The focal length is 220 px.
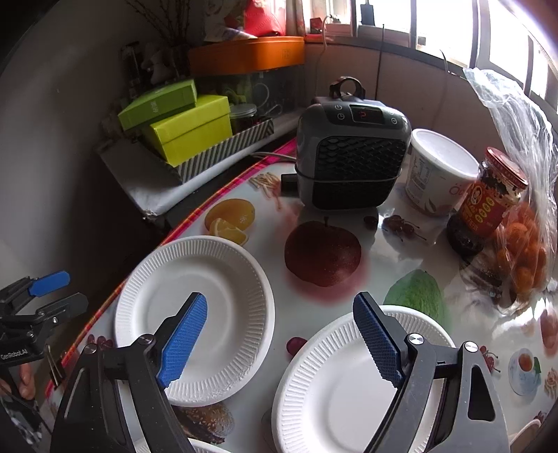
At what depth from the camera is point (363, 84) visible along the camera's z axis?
38.0 cm

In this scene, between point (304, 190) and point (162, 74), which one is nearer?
point (304, 190)

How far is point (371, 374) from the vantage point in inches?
5.51

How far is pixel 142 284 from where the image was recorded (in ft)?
0.66

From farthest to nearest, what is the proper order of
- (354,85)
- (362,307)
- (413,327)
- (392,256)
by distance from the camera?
(354,85) > (392,256) > (413,327) > (362,307)

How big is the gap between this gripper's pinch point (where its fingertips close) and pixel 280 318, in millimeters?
68

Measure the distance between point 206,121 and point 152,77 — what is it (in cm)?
51.6

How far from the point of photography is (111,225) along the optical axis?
80.9 cm

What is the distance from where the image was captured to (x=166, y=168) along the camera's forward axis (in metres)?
0.36

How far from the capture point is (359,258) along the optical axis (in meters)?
0.22

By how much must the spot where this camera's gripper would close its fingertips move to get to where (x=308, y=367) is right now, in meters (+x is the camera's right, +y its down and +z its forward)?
(0.021, 0.061, 0.010)

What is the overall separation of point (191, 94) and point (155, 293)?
318 mm

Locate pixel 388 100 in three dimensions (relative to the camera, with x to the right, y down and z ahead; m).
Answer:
(0.252, -0.312, 0.371)

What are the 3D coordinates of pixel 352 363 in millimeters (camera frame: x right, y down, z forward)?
(60, 103, 145)

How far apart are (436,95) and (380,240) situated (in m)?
0.38

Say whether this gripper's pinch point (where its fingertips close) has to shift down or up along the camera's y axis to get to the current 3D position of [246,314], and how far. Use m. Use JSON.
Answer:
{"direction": "down", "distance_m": 0.033}

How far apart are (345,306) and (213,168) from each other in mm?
315

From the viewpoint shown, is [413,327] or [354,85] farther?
[354,85]

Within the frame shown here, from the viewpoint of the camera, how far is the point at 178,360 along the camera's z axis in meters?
0.07

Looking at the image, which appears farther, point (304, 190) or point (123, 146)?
point (123, 146)

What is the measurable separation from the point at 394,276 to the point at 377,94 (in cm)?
42.5

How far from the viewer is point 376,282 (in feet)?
0.65

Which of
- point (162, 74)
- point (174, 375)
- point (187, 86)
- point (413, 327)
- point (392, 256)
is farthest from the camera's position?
point (162, 74)

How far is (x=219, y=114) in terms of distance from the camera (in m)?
0.34

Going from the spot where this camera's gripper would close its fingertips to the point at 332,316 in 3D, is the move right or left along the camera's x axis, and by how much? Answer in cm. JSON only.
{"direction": "right", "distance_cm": 4.8}

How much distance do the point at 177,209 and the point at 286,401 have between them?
1.133ft

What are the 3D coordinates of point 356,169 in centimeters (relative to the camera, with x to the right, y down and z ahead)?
(7.7, -6.6, 19.5)
